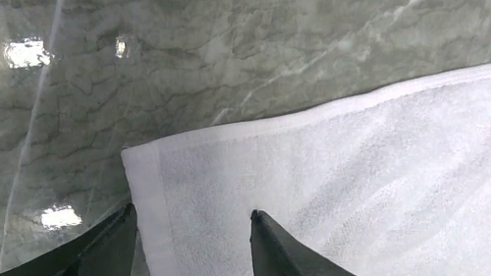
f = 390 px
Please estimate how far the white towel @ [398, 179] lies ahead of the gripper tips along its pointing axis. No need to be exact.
Along where the gripper points, the separation between its tips and the white towel @ [398, 179] is 7 cm.
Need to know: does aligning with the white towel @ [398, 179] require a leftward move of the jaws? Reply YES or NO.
NO
